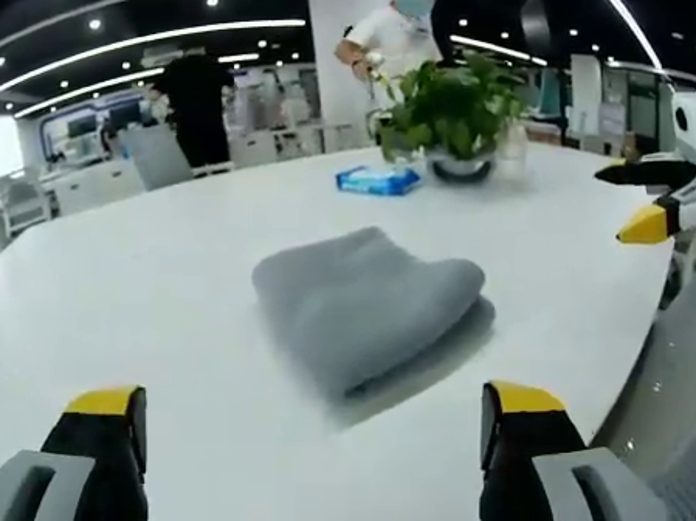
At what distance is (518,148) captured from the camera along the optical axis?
2.231 feet

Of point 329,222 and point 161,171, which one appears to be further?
point 161,171

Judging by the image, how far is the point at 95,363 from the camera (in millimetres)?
240

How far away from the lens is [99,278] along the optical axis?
0.399 m

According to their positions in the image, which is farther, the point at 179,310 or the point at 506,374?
the point at 179,310

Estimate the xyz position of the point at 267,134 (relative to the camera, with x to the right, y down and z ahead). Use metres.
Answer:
(-0.668, -1.076, 2.592)

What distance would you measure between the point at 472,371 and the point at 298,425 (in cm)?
13.6

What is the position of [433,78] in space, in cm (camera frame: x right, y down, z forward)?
(20.2, -40.3, 64.2)

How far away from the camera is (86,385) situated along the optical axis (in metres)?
0.212

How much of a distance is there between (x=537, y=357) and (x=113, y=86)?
18.922 ft

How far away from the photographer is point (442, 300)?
0.259 metres

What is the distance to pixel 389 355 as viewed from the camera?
0.226 m

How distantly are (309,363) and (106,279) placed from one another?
1.226 ft

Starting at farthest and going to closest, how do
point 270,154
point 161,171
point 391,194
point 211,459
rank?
1. point 270,154
2. point 161,171
3. point 391,194
4. point 211,459

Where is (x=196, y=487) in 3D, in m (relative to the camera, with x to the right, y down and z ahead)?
(-0.087, 0.141, 0.150)

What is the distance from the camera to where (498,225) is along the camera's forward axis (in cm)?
48.9

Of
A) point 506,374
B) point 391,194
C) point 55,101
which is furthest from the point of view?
point 55,101

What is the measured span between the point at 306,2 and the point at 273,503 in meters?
5.154

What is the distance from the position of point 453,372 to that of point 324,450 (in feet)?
0.372

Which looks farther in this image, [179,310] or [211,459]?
[179,310]

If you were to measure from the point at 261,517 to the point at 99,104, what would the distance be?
18.707 ft

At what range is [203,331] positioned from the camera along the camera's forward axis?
0.969 ft

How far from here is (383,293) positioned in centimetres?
28.2
